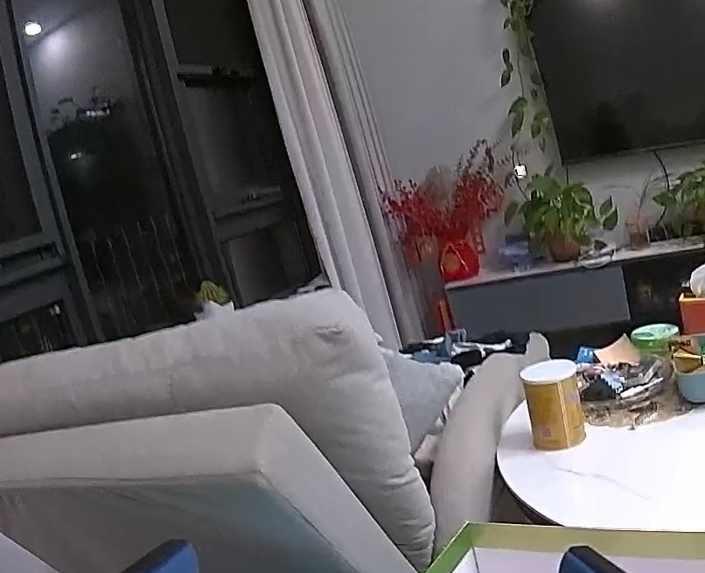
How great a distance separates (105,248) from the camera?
5.161 ft

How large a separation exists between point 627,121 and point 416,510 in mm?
1887

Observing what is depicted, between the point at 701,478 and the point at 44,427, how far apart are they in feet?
2.523

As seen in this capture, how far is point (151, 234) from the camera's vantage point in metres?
1.761

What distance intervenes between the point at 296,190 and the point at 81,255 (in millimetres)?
1021

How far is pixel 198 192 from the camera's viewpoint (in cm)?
186.6

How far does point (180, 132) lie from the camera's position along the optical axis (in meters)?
1.839

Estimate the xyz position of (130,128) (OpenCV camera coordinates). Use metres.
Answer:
(-0.630, -0.470, 1.759)

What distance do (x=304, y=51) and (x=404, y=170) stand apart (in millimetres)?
606

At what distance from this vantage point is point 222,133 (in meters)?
2.119

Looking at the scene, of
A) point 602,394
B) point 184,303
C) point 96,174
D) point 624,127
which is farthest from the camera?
point 624,127

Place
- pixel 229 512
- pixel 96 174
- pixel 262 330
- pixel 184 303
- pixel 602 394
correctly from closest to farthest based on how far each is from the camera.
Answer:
pixel 229 512 → pixel 262 330 → pixel 602 394 → pixel 96 174 → pixel 184 303

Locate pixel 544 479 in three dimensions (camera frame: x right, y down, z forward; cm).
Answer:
(24.9, 24.5, 78.6)

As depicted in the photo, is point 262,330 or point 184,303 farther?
point 184,303

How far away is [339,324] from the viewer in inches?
23.22

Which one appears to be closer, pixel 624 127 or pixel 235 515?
pixel 235 515

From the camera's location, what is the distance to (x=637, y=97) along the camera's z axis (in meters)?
2.074

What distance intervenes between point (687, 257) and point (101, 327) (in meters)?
1.813

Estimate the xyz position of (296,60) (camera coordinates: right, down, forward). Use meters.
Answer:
(-0.199, -0.799, 2.189)

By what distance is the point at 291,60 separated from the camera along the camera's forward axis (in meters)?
2.190

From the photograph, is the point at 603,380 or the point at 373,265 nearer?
the point at 603,380

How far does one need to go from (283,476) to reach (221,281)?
4.787 feet

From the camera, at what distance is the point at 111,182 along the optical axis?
164.9 cm
